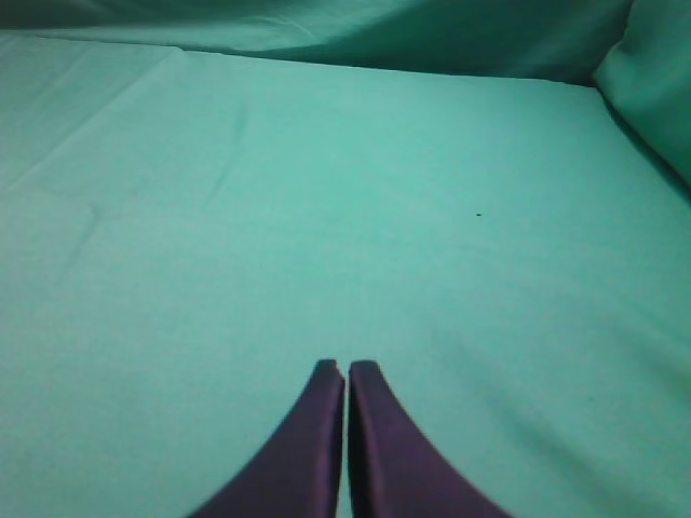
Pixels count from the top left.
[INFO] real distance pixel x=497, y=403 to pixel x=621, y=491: 0.064 m.
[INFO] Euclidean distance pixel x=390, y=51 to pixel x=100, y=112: 0.344 m.
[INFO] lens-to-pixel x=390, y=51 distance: 0.663 m.
